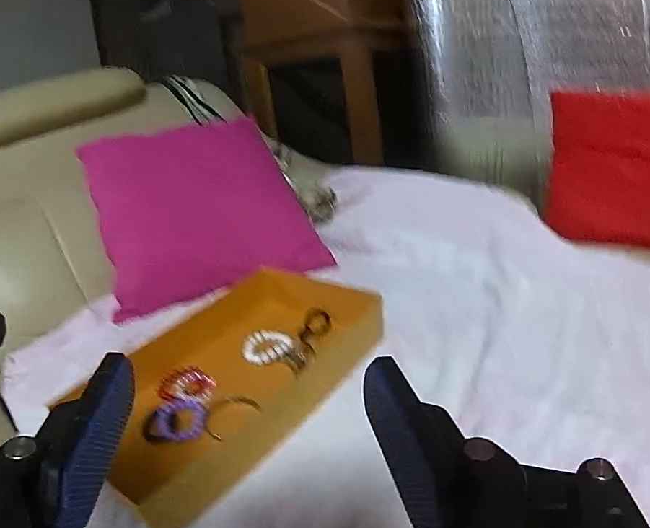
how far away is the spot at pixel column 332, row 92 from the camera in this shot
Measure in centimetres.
114.6 centimetres
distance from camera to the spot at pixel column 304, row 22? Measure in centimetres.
107.9 centimetres
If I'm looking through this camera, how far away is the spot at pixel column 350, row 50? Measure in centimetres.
104.7 centimetres
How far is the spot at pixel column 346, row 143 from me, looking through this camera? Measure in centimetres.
119.5 centimetres
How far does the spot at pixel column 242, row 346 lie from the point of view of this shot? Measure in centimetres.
56.5 centimetres
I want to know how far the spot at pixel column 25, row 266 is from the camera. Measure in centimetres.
65.5 centimetres
